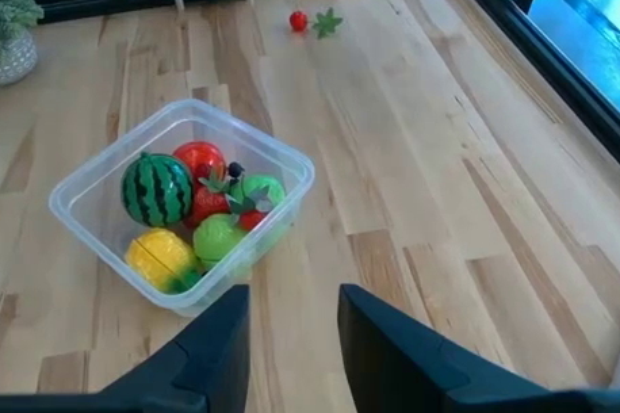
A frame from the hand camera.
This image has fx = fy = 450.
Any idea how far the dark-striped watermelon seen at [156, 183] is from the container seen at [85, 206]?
roughly 8.1 cm
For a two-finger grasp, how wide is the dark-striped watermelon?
5.7 cm or so.
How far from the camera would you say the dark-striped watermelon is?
The dark-striped watermelon sits about 36.9 cm away.
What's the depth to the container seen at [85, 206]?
Around 40.2 cm.
